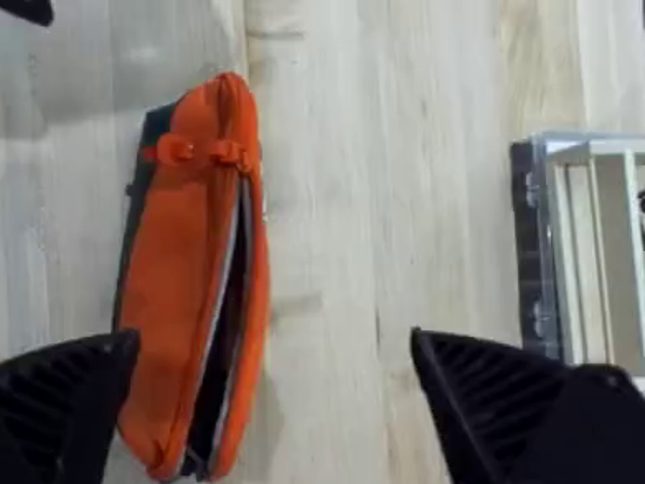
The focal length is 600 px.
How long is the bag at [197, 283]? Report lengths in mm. Looks like 225 mm.
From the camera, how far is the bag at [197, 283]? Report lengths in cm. Approximately 32.0 cm.
